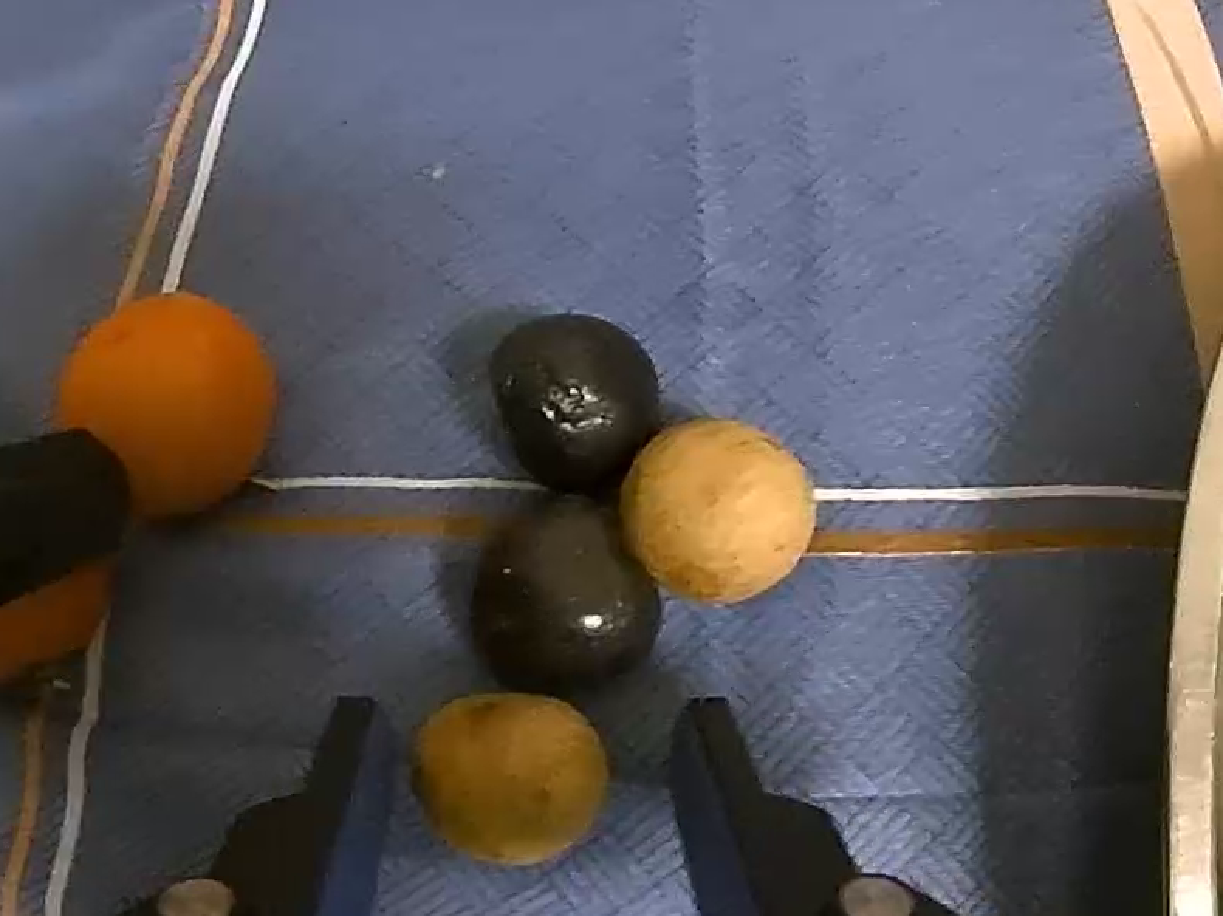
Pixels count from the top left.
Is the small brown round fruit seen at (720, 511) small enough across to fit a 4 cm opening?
yes
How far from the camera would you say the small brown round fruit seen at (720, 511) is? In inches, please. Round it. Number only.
5
